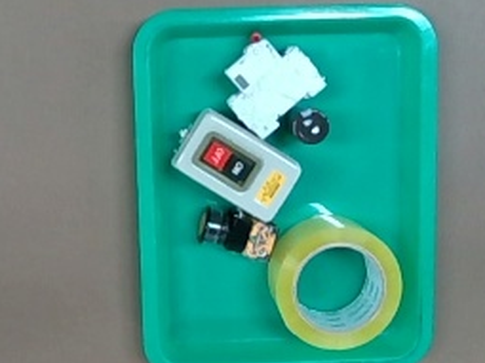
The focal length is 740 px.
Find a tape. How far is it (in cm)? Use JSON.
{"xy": [345, 327], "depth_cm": 65.0}
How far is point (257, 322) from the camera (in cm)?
68.8
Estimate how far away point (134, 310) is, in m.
0.686
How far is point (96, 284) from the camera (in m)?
0.682
